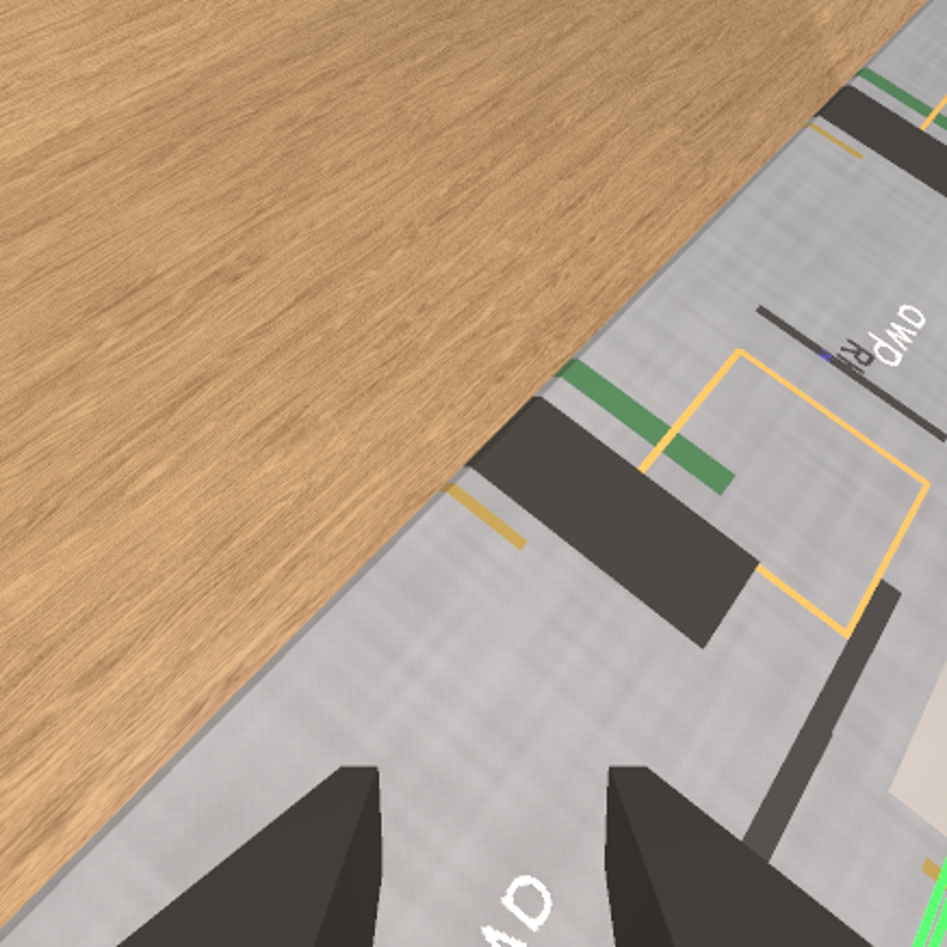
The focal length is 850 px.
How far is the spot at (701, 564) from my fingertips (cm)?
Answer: 11.1
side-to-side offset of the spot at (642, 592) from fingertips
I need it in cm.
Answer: right 3.2
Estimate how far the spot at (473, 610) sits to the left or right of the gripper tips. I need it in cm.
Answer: left 0.4
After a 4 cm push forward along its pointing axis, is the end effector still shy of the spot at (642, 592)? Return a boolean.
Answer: true
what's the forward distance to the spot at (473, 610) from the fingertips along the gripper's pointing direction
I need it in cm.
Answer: 8.1
